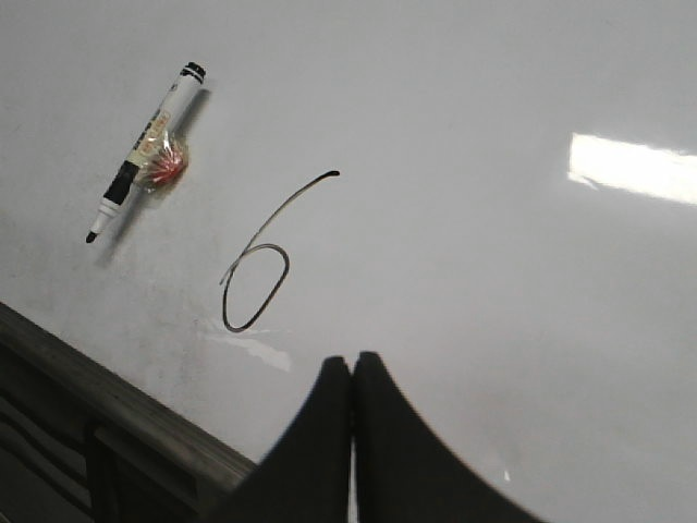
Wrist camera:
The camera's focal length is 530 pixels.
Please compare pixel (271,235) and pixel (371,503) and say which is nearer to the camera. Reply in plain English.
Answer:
Going with pixel (371,503).
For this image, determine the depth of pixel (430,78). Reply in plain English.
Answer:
That's 31.5cm.
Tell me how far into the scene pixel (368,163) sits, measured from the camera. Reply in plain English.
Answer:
About 31.2cm from the camera.
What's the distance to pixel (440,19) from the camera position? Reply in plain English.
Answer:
Pixel (440,19) sits about 32.8cm away.
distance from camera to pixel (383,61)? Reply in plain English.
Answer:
33.3cm.
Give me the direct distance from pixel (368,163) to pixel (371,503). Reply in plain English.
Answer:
About 25.4cm.
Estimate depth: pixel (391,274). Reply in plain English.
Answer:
Approximately 28.2cm.
